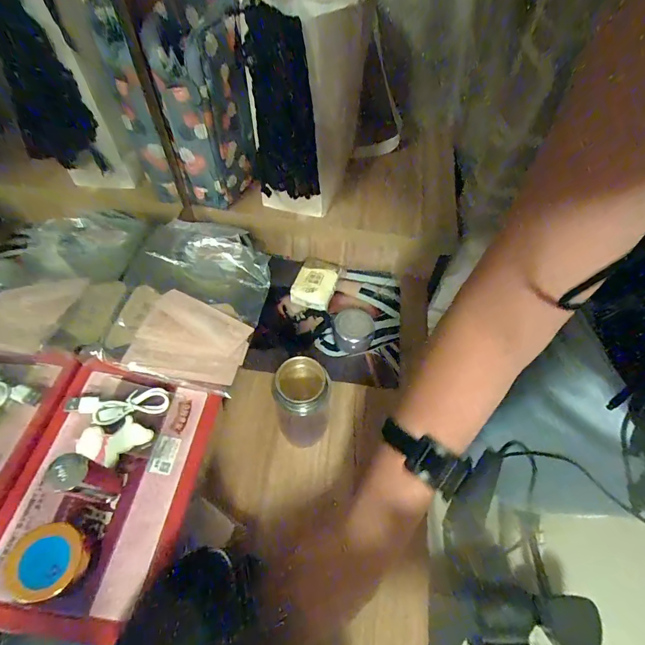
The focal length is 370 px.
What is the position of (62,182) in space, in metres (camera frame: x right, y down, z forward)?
(-0.369, -0.199, 0.529)

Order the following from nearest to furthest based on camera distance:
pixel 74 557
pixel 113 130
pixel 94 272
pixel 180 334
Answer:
pixel 74 557
pixel 180 334
pixel 94 272
pixel 113 130

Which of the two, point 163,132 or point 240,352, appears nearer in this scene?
point 240,352

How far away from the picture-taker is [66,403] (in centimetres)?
31.9

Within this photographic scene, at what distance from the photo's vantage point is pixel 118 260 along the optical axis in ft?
1.37

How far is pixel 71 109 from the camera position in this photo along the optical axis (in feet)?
1.45

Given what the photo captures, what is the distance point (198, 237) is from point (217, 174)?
0.11 metres

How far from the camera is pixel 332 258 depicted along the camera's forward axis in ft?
1.90

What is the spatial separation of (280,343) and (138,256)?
0.661 feet

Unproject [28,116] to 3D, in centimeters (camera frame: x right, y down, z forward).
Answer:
(-34.5, -24.2, 43.8)

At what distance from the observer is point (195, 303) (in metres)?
0.40

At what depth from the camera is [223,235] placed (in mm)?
435

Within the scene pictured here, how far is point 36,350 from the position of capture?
352 mm

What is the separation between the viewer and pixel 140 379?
1.126ft

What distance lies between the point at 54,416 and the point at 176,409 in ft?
0.32

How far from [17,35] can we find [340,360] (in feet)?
1.52

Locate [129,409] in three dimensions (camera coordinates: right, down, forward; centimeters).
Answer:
(-16.9, 7.6, 32.6)

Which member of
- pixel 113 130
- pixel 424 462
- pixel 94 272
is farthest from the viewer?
pixel 113 130

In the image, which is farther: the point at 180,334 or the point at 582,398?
the point at 582,398

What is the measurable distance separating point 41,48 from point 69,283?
0.746 feet

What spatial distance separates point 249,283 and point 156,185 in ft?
0.68

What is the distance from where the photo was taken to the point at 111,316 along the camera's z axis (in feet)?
1.25

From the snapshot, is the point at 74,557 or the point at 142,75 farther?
the point at 142,75
